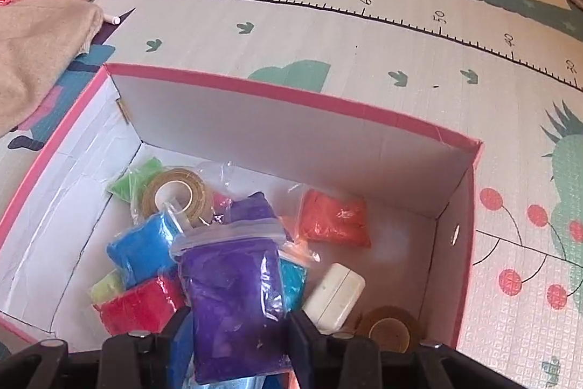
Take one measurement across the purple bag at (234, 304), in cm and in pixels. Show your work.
Actual span ≈ 4.9 cm
Opposite edges: (226, 241), (245, 376)
Span in the image = √((245 - 226)² + (376 - 241)²) = 136 px
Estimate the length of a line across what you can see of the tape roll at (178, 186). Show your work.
Actual span ≈ 5.3 cm
Opposite edges: (144, 191), (212, 199)
Span in the image = √((212 - 144)² + (199 - 191)²) = 68 px
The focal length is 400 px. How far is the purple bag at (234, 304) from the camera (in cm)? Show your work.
Distance = focal length × actual span / span in the image = 400 × 4.9 / 136 = 14.4 cm
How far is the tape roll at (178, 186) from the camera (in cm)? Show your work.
Distance = focal length × actual span / span in the image = 400 × 5.3 / 68 = 31.2 cm
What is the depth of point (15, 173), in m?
0.395
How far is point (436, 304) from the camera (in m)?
0.240
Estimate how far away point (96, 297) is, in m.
0.277
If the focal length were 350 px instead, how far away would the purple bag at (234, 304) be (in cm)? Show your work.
Distance = focal length × actual span / span in the image = 350 × 4.9 / 136 = 12.6 cm
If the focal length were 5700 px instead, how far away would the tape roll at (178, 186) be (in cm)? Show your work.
Distance = focal length × actual span / span in the image = 5700 × 5.3 / 68 = 444.3 cm
